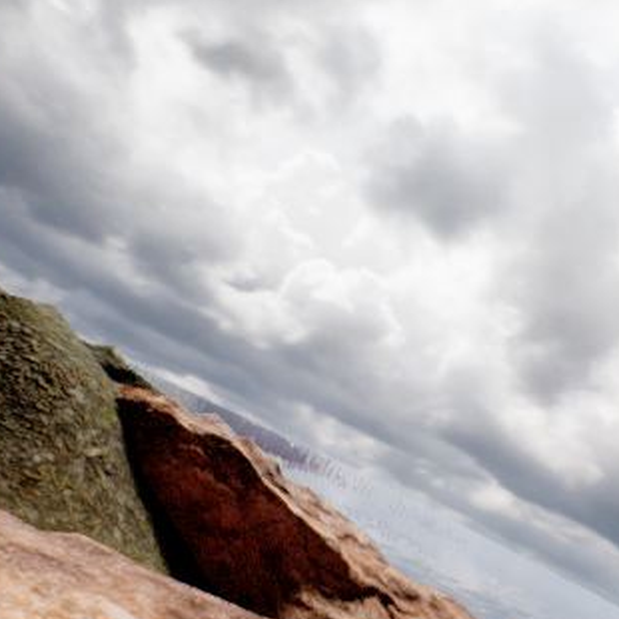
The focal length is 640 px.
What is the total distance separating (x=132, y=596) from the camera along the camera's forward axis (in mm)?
29230

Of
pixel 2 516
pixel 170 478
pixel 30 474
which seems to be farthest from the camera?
pixel 170 478

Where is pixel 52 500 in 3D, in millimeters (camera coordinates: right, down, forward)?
(-14346, 10852, 35831)

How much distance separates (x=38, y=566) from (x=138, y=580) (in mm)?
6105

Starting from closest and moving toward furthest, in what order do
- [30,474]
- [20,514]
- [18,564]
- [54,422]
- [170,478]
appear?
[18,564]
[20,514]
[30,474]
[54,422]
[170,478]

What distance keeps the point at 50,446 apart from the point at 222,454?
1423cm

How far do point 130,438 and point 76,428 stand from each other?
693cm

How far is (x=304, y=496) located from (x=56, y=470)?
122 ft

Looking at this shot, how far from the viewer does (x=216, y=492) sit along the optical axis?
156 ft

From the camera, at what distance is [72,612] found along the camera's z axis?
24.9 metres

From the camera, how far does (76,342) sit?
51113 mm

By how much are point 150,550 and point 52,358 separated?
47.4 feet

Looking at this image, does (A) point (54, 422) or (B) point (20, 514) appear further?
(A) point (54, 422)

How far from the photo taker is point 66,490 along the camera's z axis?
1460 inches

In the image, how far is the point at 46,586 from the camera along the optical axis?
25.9 meters

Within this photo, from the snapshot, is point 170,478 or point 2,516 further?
point 170,478

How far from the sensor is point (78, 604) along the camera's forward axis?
25.7 m

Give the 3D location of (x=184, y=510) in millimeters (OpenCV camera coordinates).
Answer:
(-9119, 14941, 46654)

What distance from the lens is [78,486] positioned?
38.2 meters

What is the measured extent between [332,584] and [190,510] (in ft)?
43.4

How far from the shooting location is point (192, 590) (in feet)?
111

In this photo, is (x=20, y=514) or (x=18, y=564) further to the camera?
(x=20, y=514)

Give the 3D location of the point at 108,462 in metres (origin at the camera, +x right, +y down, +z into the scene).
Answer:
(-13.37, 10.41, 42.74)
